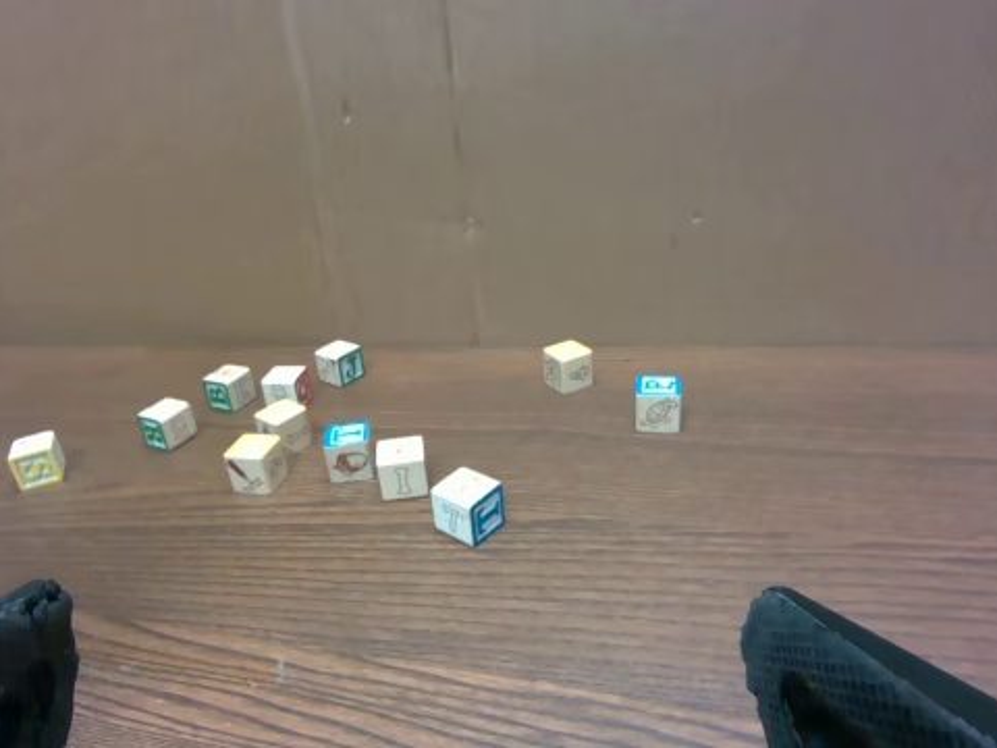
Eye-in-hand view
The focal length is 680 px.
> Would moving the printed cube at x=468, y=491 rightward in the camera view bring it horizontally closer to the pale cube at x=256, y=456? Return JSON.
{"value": "no"}
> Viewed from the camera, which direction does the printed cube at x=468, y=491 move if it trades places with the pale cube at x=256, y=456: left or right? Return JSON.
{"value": "left"}
